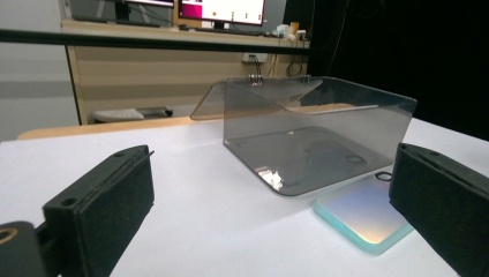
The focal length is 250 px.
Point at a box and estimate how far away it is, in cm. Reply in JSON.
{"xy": [311, 130], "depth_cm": 25.0}
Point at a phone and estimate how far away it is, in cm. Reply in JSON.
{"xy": [369, 212], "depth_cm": 26.2}
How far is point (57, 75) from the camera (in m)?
1.14
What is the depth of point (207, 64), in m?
1.49
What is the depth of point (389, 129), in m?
0.33
